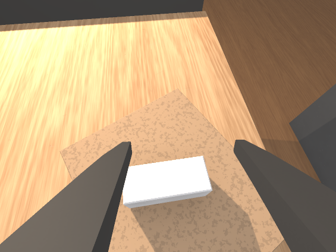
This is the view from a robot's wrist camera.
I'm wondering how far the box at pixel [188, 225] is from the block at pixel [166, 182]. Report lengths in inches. 1.9
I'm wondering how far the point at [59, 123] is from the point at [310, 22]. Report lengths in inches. 85.4
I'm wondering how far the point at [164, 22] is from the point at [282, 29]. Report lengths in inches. 65.7
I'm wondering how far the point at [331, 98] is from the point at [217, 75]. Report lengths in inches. 32.8
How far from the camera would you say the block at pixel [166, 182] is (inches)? 5.7
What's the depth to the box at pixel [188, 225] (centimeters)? 15.7
